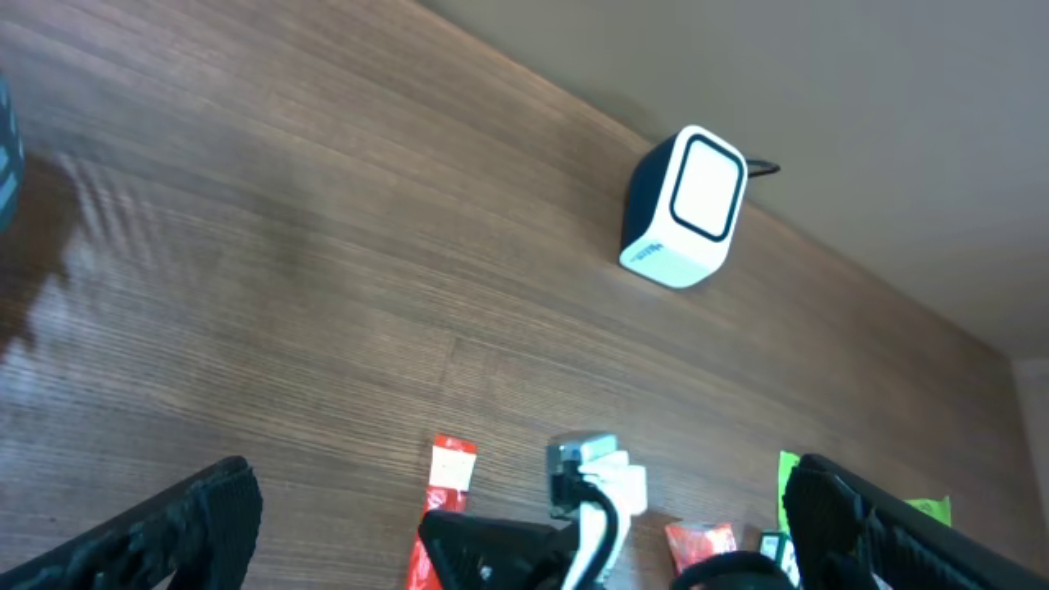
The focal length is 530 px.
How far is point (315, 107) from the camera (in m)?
0.392
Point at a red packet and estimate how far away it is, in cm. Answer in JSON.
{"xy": [697, 541], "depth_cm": 40.7}
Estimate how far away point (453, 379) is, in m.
0.385
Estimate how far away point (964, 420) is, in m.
0.743
